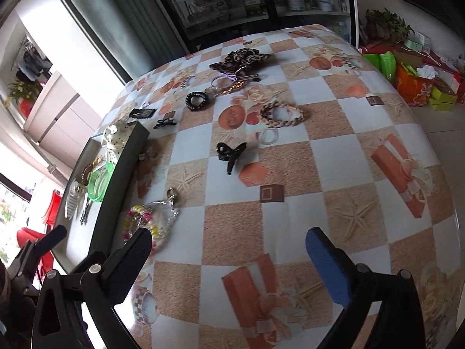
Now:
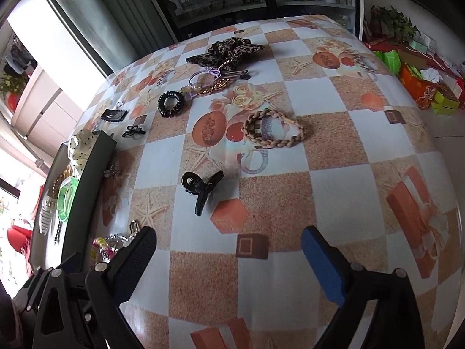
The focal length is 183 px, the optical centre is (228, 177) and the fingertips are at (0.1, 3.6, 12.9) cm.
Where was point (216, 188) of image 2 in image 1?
[241, 156]
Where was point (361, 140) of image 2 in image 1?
[348, 118]
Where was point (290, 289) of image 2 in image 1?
[304, 224]
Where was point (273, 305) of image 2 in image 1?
[292, 238]
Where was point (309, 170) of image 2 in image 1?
[309, 140]
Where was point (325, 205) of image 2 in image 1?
[323, 162]
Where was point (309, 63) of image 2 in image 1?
[307, 66]
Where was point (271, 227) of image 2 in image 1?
[285, 178]
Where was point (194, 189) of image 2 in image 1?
[226, 154]
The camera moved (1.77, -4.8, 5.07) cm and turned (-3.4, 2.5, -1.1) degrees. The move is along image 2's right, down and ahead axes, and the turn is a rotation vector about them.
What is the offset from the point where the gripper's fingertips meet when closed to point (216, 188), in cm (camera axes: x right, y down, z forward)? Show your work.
Same point in image 1: (241, 156)
Lens distortion: small
With the camera's turn undone = (241, 156) rotated by (3.4, -2.5, 1.1) degrees = (234, 145)
Shift in y = 145 - 188 = -43 px
Pixels from centre = 145 - 177 = -32 px
Depth = (focal length × move down - pixels from centre × move ahead) / shift = (183 × (-4.8) - (-32) × 5.07) / (-43) = (-878.4 - (-162.24)) / (-43) = -716.16 / (-43) = 16.7 cm
Right of the camera = (x - centre x) × depth / focal length = (216 - 228) × 16.7 / 183 = -1.1 cm
Down from the camera = (y - centre y) × depth / focal length = (188 - 177) × 16.7 / 183 = 1.0 cm
Offset = (right, down, depth) - fingertips = (-1.1, 1.0, 16.7) - (0.1, 3.6, 12.9) = (-1.2, -2.6, 3.8) cm
If I closed now, would that point be between the fingertips? no
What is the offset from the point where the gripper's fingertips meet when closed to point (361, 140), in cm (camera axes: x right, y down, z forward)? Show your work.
Same point in image 1: (348, 118)
Lens distortion: too large to triangulate
Depth by eye ≈ 14.1 cm
Right of the camera ≈ 13.0 cm
Down from the camera ≈ -3.6 cm
Offset = (right, down, depth) - fingertips = (13.0, -3.6, 14.1) - (0.1, 3.6, 12.9) = (12.9, -7.2, 1.2) cm
If I closed now, would that point be between the fingertips? no
